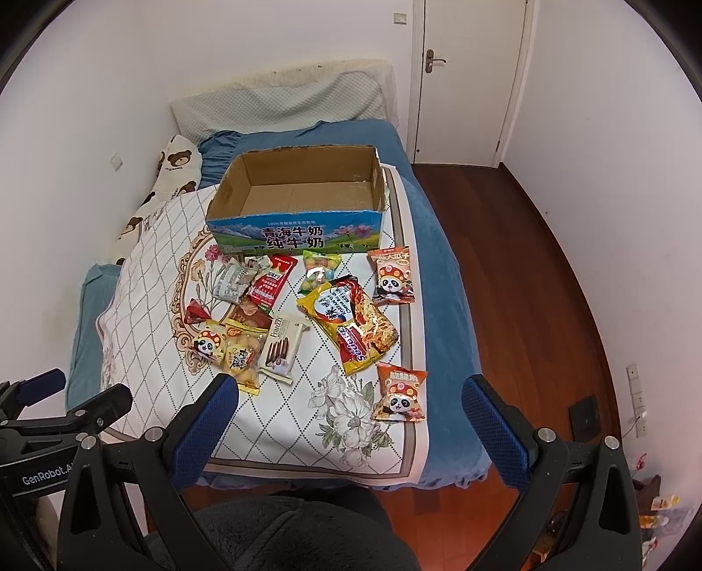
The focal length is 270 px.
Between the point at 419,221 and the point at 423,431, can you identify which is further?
the point at 419,221

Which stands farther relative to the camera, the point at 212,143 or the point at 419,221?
the point at 212,143

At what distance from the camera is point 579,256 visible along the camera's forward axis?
1204 mm

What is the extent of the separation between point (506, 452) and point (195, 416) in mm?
115

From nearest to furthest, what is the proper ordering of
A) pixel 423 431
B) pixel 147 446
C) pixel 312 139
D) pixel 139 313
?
pixel 147 446 → pixel 423 431 → pixel 139 313 → pixel 312 139

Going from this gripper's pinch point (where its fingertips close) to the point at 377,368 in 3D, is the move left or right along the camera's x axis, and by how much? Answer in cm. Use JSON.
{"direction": "right", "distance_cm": 4.7}

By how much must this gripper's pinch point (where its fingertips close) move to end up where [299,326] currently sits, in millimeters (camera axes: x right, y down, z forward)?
(-89, 12, 350)

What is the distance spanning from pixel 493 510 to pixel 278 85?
2370 millimetres

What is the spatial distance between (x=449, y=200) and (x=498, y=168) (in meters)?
0.74

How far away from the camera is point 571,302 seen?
47.44 inches

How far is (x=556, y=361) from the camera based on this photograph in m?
1.05

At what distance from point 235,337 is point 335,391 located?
0.21 metres

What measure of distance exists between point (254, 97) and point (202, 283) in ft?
4.23

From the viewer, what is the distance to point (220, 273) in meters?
0.57

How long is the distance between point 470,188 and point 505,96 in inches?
30.21

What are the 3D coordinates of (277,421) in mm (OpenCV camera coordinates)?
(-126, 217, 441)

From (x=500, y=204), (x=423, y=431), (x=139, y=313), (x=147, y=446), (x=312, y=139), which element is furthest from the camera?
(x=500, y=204)

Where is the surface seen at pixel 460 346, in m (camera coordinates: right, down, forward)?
(0.203, 0.087, 0.465)

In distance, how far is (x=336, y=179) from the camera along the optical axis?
2.025 ft

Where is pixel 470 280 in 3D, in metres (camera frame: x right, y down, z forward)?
(0.620, -0.097, 1.305)

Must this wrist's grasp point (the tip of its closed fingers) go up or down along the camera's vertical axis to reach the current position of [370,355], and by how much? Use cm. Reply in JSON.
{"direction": "down", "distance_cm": 5.9}

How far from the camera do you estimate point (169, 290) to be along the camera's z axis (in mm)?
562

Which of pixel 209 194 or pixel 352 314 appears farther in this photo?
pixel 209 194

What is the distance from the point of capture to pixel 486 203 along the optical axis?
5.252ft

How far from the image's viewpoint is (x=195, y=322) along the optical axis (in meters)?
0.52

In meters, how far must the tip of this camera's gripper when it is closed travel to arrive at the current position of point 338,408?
0.34

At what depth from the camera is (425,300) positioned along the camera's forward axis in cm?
49.1
